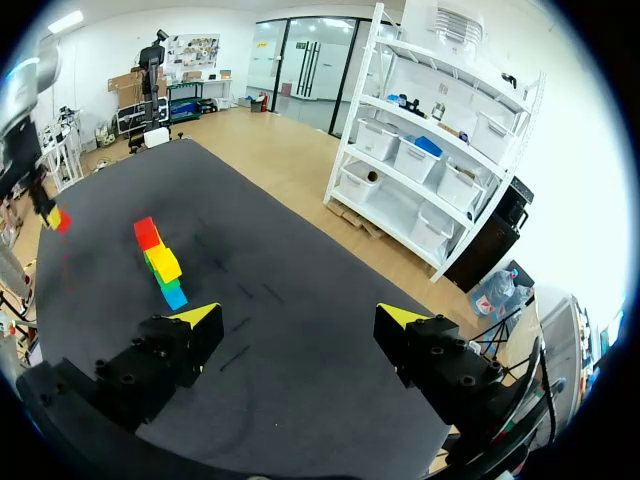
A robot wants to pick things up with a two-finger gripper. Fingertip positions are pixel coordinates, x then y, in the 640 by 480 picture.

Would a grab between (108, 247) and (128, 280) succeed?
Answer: No

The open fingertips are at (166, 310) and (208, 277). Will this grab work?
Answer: No

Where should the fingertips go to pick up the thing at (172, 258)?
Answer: [[132, 262], [176, 237]]

